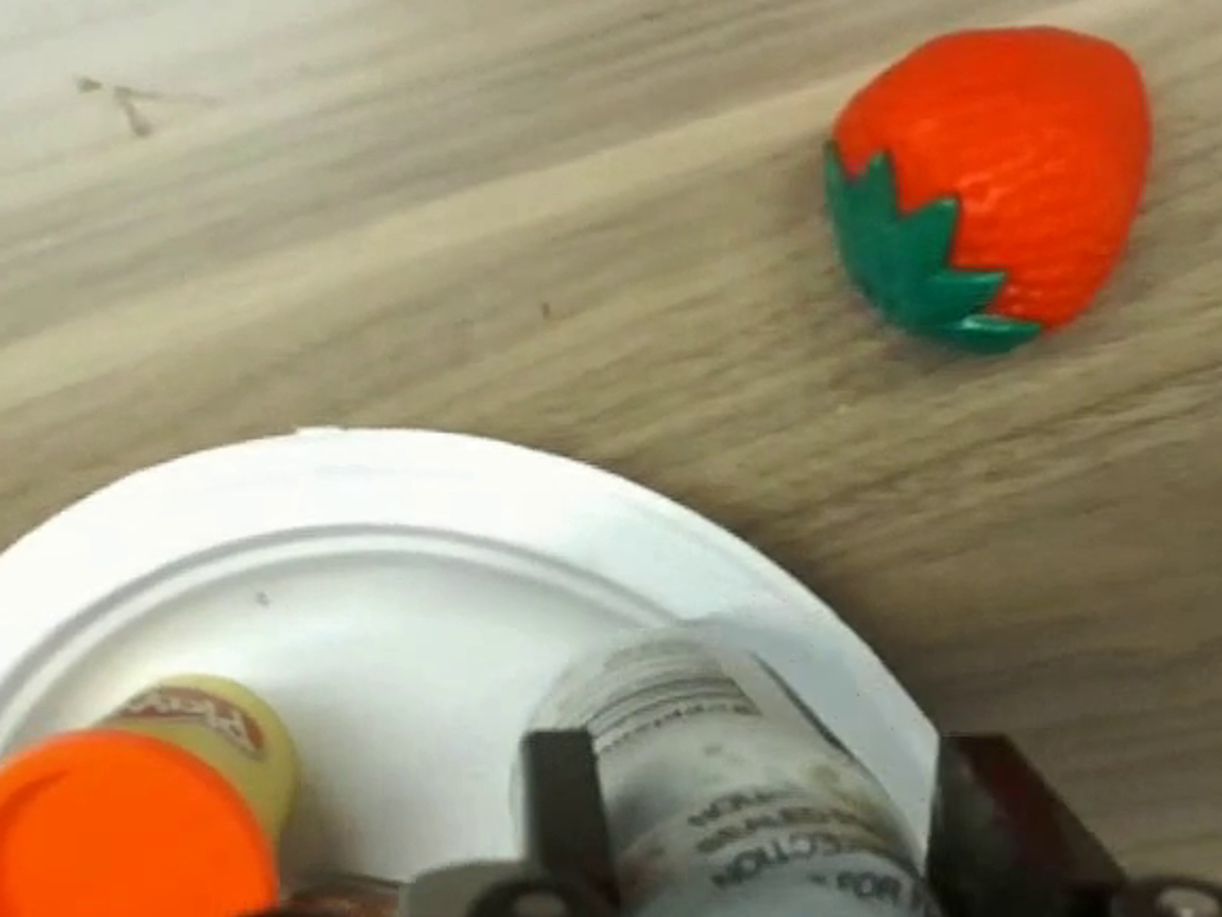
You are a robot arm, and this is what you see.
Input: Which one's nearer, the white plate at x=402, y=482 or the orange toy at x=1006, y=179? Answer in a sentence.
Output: Of the white plate at x=402, y=482 and the orange toy at x=1006, y=179, the shallower in depth is the orange toy.
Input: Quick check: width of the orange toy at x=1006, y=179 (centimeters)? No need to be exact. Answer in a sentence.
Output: The span of the orange toy at x=1006, y=179 from edge to edge is 4 centimeters.
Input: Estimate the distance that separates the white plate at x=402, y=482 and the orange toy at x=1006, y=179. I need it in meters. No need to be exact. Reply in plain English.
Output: Straight-line distance, the white plate at x=402, y=482 to the orange toy at x=1006, y=179: 0.10 meters.
